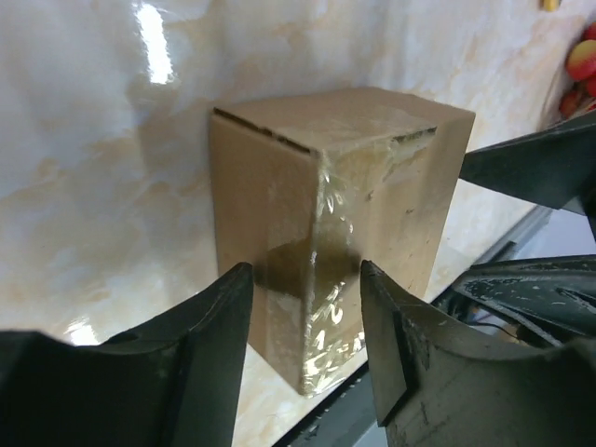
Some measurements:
Question: depth from camera for the surface at <209, 60>
Round it.
Answer: 5 inches

Question: How far does the surface at <53, 208> lie from the point of view of this shot? Round it.
Answer: 5 inches

Question: the camera and the surface at <203, 189> less than 10 inches apart?
Answer: yep

